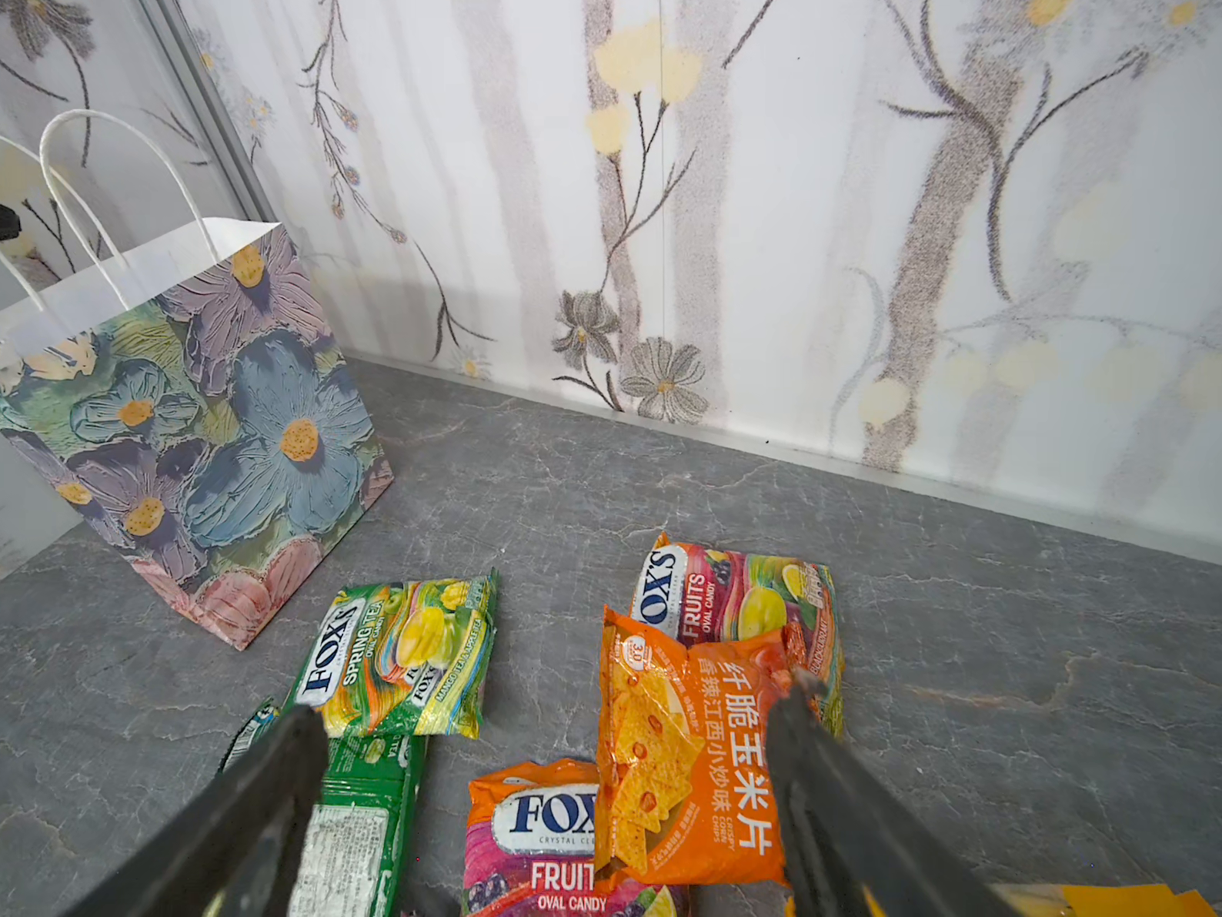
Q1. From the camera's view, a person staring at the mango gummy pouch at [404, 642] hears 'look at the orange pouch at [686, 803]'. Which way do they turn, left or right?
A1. right

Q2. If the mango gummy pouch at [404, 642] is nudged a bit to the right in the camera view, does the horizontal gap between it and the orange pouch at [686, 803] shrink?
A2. yes

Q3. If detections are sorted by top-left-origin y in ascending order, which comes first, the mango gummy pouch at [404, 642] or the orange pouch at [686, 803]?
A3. the mango gummy pouch

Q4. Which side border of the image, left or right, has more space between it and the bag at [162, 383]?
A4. right

